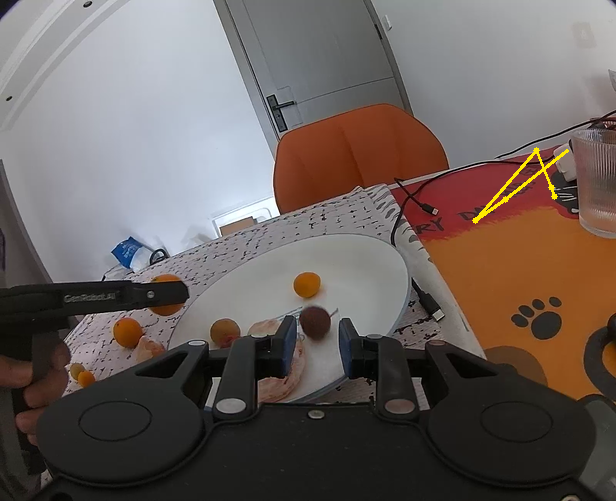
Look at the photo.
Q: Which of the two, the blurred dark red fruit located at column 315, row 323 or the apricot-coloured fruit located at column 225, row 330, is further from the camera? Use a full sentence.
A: From the camera's viewpoint, the farther of the blurred dark red fruit located at column 315, row 323 and the apricot-coloured fruit located at column 225, row 330 is the apricot-coloured fruit.
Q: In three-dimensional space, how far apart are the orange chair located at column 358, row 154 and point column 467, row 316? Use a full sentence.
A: The orange chair located at column 358, row 154 and point column 467, row 316 sit about 666mm from each other.
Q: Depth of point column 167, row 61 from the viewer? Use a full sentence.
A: In camera coordinates, point column 167, row 61 has a depth of 1339mm.
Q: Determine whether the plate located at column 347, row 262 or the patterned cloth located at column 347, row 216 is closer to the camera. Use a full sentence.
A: In the depth comparison of the plate located at column 347, row 262 and the patterned cloth located at column 347, row 216, the closer one is the plate.
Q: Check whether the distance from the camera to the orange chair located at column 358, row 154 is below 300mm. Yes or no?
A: No
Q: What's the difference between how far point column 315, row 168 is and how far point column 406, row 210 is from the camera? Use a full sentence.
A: The offset in depth of point column 315, row 168 relative to point column 406, row 210 is 357mm.
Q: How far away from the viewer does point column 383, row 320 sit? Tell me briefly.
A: From the lens, point column 383, row 320 is about 178mm away.
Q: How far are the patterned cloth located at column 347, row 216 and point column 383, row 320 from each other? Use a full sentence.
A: The Euclidean distance from the patterned cloth located at column 347, row 216 to point column 383, row 320 measures 268mm.
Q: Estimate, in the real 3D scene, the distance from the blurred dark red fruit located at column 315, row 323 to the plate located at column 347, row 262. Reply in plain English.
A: Straight-line distance, the blurred dark red fruit located at column 315, row 323 to the plate located at column 347, row 262: 88mm.
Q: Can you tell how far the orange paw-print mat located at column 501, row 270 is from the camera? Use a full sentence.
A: The camera sees the orange paw-print mat located at column 501, row 270 at a depth of 217mm.
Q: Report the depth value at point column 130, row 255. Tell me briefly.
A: The depth of point column 130, row 255 is 1719mm.
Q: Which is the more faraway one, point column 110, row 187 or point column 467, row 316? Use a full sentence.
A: Ranking point column 110, row 187 and point column 467, row 316 by depth, the farther comes out as point column 110, row 187.
